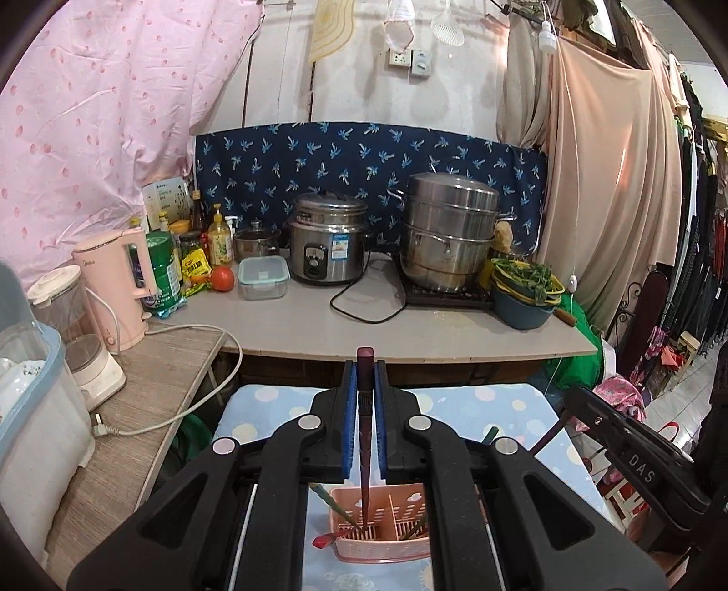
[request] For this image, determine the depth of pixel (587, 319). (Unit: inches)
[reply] 44.1 in
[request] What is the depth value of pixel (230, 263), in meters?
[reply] 0.909 m
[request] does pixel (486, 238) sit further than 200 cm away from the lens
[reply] no
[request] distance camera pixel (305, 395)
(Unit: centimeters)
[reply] 52.1 cm
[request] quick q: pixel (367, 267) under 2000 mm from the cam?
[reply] yes
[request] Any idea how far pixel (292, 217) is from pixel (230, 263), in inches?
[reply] 11.9 in
